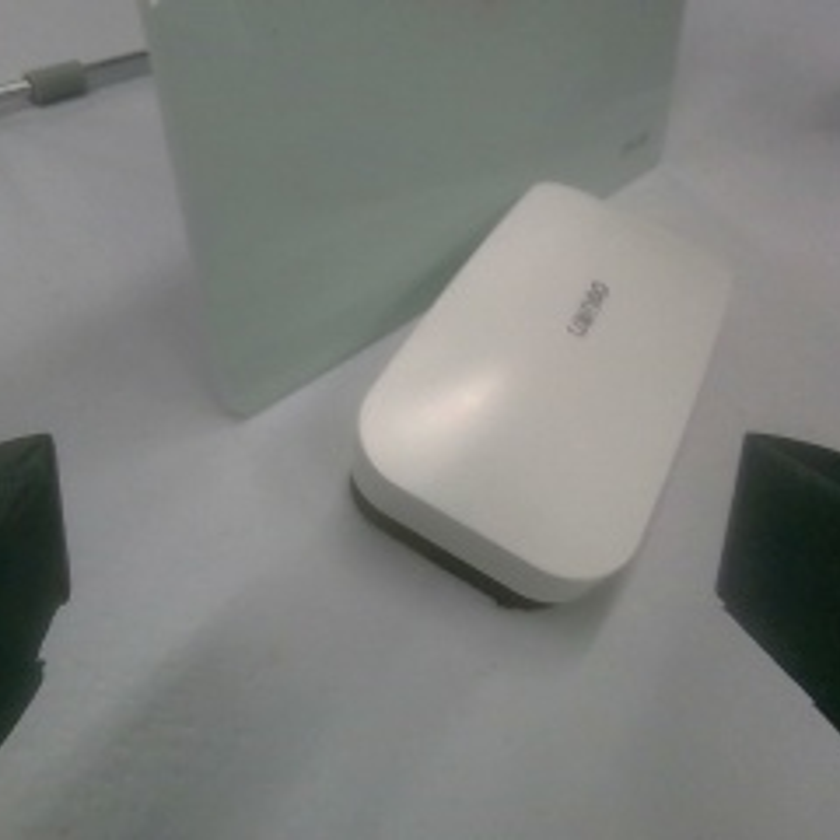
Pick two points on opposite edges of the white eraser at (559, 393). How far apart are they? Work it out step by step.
Actual size ≈ 6.2 cm
Edge pixels: (427, 316), (672, 459)
Apparent size = √((672 − 427)² + (459 − 316)²) = 284 px
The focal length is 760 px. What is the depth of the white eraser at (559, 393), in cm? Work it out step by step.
Depth = focal length × actual size ÷ apparent size = 760 × 6.2 ÷ 284 = 16.6 cm
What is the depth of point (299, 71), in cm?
15.5
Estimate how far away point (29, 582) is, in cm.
8.0
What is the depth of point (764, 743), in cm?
15.5
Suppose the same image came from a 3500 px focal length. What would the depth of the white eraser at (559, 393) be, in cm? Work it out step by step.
Depth = focal length × actual size ÷ apparent size = 3500 × 6.2 ÷ 284 = 76.4 cm
